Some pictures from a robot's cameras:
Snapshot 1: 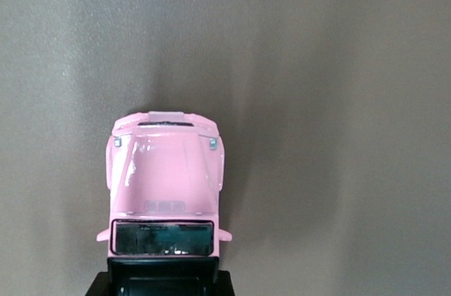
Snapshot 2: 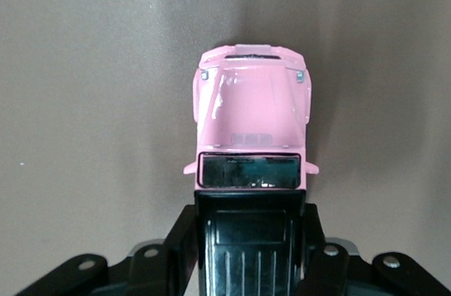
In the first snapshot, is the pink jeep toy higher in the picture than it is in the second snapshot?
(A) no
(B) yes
(A) no
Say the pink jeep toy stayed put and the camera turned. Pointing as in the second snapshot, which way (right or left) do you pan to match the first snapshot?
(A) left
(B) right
(B) right
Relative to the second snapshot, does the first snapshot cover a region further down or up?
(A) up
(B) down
(A) up
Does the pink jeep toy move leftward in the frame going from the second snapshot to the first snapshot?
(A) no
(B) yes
(B) yes
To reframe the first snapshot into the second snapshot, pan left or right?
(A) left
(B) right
(A) left
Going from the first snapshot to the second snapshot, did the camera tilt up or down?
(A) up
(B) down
(B) down
